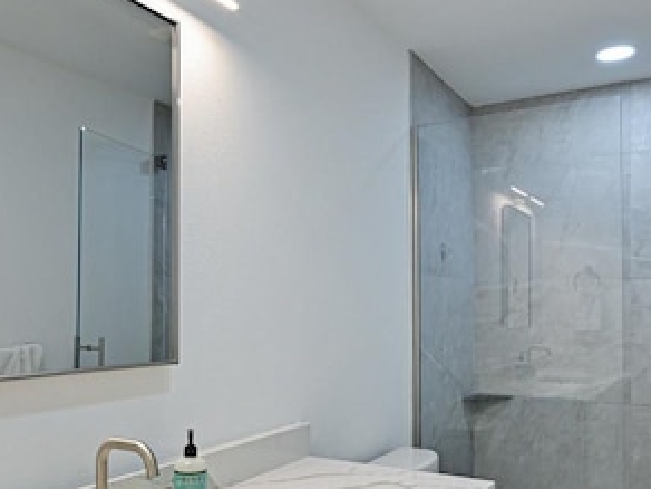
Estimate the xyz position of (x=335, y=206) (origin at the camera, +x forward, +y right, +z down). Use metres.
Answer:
(2.22, 0.03, -0.12)

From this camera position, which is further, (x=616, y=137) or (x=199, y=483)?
(x=616, y=137)

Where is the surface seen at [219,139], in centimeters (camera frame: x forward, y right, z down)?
(171, -27, -26)

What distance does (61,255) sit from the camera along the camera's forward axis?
1.29m

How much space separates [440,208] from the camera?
294 cm

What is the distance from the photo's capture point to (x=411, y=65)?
2879mm

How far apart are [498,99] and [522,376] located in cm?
139

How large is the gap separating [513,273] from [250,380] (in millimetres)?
1569

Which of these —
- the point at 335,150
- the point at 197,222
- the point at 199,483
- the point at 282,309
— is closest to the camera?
the point at 199,483

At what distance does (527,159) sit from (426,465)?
1.47 meters

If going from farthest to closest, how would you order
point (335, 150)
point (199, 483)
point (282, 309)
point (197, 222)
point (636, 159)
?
point (636, 159), point (335, 150), point (282, 309), point (197, 222), point (199, 483)

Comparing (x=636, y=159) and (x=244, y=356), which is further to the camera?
(x=636, y=159)

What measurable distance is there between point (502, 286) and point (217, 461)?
5.81 feet

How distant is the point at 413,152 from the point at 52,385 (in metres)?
1.90

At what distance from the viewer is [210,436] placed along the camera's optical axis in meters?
1.60

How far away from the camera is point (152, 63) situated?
1514 millimetres

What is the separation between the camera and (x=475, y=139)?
131 inches

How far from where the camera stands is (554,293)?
2.85m

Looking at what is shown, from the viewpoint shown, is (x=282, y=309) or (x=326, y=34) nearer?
(x=282, y=309)

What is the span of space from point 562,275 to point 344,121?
3.92 ft

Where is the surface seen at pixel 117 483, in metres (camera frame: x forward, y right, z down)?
(1.30, -0.41, 0.47)

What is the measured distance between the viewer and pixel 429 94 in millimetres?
3031

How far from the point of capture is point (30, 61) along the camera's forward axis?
1267 millimetres
